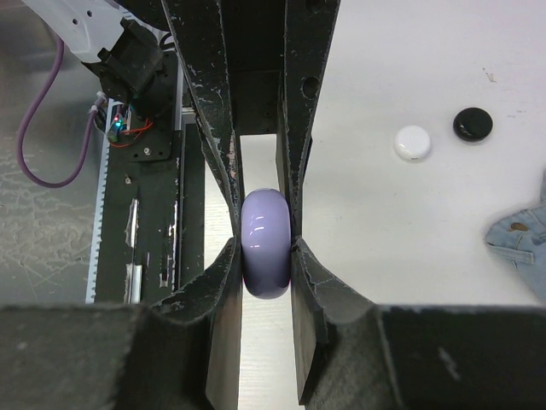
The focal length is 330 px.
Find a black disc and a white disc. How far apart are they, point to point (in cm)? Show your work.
Black disc: pixel (473, 125), depth: about 45.0 cm
White disc: pixel (414, 142), depth: about 45.4 cm
Difference across the image: about 8.3 cm
Depth difference = 45.4 - 45.0 = 0.4 cm
Total distance = sqrt(difference across the image^2 + depth difference^2) = sqrt(8.3^2 + 0.4^2) = 8.3 cm
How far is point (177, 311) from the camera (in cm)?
7.0
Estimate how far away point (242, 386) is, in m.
0.408
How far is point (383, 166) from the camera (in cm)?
46.5
